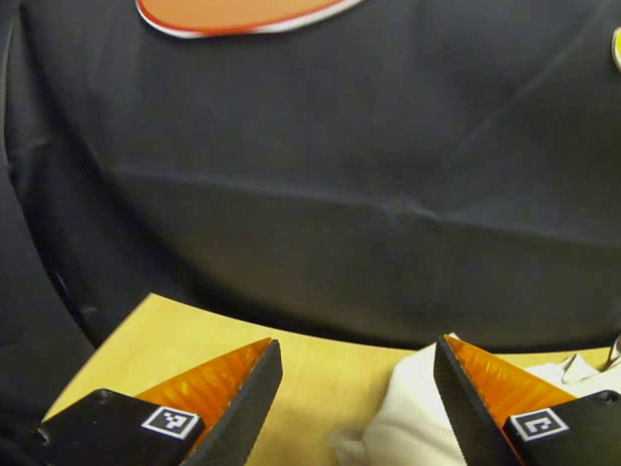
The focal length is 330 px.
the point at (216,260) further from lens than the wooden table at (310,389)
yes
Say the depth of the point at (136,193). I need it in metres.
approx. 0.315 metres
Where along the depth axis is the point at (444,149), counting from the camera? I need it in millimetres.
approx. 212 millimetres
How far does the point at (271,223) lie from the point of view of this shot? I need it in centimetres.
approx. 28.7 centimetres
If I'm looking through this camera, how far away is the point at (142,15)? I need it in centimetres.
approx. 21.4 centimetres
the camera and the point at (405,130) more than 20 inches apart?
no
